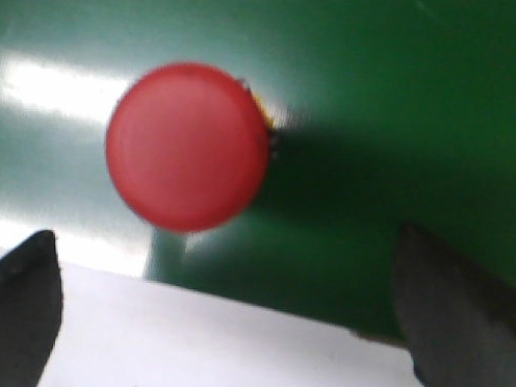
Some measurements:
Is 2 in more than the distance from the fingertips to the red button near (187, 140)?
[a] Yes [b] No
a
